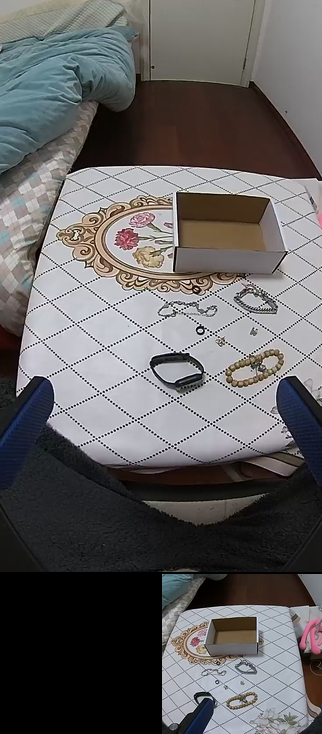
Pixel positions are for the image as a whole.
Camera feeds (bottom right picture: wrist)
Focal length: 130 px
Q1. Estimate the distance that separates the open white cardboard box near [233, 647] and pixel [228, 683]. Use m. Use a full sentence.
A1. distance from the open white cardboard box near [233, 647] to pixel [228, 683] is roughly 0.119 metres

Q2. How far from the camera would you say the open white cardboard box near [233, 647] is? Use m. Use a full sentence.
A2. In camera coordinates, the open white cardboard box near [233, 647] has a depth of 0.433 metres.

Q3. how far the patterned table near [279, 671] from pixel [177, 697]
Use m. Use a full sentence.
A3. The actual distance between the patterned table near [279, 671] and pixel [177, 697] is close to 0.375 metres.

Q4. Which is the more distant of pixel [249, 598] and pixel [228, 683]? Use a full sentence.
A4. Out of pixel [249, 598] and pixel [228, 683], the one further from the camera is pixel [249, 598].

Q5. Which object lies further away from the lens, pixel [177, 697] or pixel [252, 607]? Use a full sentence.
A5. Of pixel [177, 697] and pixel [252, 607], the more remote from the camera is pixel [252, 607].

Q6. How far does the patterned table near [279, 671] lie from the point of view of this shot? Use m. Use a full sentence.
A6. From where the picture was taken, the patterned table near [279, 671] is about 0.414 metres away.

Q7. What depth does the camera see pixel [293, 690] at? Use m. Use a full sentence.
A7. The distance between the camera and pixel [293, 690] comes out to 0.373 metres.

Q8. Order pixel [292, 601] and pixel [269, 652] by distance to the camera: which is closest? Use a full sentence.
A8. When pixel [292, 601] and pixel [269, 652] are compared by distance to the camera, the closer is pixel [269, 652].

